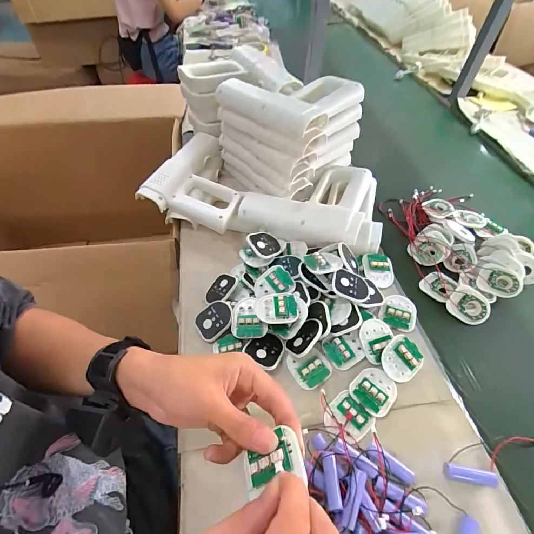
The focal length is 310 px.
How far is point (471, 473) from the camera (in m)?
0.32
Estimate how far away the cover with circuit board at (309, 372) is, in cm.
40.5
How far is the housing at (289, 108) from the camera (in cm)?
55.4
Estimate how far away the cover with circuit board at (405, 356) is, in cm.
40.0
